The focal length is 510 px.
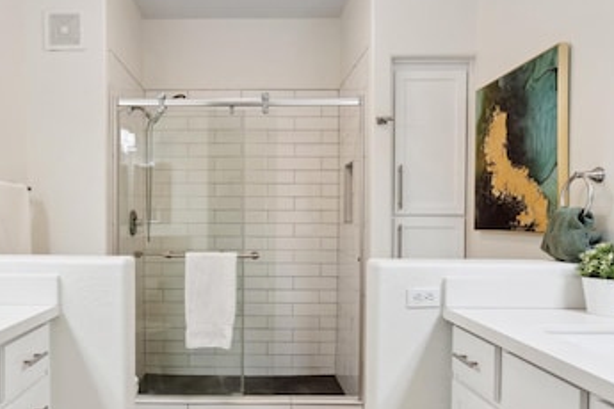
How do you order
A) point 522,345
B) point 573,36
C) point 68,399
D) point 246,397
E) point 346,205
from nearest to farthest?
point 522,345 → point 68,399 → point 573,36 → point 246,397 → point 346,205

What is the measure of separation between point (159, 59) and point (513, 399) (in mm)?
3285

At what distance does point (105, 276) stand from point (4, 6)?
5.65 ft

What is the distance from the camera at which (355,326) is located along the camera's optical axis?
3.15 metres

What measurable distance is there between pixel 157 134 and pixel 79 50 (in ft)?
2.13

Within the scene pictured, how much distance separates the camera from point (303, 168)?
3.76 meters

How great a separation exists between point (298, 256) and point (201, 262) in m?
0.92

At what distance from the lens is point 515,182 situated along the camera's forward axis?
260 cm

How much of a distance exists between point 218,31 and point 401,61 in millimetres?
1486

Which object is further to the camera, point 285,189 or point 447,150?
point 285,189

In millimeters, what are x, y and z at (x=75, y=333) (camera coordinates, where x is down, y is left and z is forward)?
(440, 792, 1646)

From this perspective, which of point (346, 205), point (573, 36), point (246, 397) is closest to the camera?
point (573, 36)

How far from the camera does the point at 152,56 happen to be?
12.3ft

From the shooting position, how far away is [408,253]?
120 inches

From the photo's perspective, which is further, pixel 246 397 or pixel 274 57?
pixel 274 57

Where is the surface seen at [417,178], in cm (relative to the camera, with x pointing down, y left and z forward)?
(-14, -61, 308)

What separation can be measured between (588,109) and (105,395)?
2.06 metres

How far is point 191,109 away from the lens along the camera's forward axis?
3.14 metres

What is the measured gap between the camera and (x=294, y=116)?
3.67 metres

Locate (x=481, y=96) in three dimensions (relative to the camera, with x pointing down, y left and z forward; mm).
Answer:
(-572, -912, 2948)

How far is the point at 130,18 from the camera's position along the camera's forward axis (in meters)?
3.37

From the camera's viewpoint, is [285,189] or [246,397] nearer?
[246,397]

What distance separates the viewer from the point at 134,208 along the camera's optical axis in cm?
308
